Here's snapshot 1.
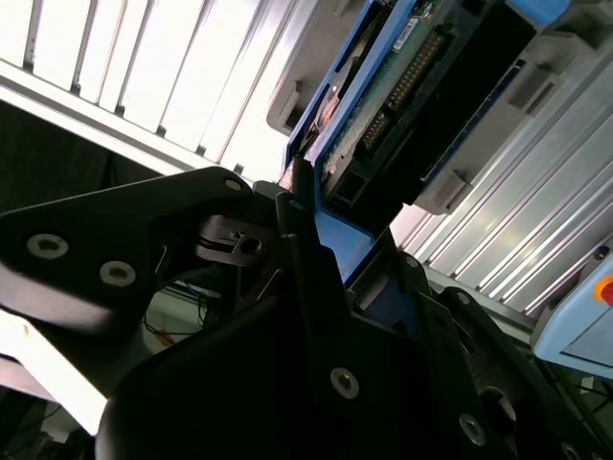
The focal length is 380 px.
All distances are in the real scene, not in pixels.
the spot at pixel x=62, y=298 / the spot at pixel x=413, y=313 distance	7.7 centimetres
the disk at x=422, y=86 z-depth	11.7 centimetres
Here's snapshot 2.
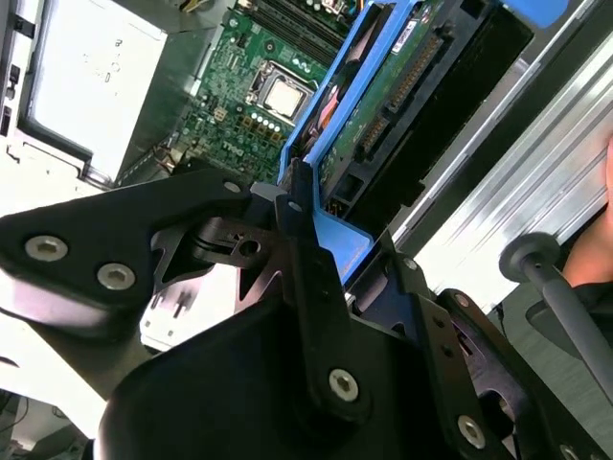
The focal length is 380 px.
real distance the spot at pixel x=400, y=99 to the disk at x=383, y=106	0.6 centimetres
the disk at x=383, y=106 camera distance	12.0 centimetres
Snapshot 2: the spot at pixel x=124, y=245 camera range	7.4 centimetres
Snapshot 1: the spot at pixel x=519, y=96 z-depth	32.6 centimetres
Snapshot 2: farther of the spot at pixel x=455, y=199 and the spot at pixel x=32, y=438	the spot at pixel x=32, y=438
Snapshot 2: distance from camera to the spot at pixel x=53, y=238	6.8 centimetres
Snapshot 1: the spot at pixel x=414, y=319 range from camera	9.5 centimetres
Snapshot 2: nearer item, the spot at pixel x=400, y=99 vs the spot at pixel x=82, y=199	the spot at pixel x=82, y=199
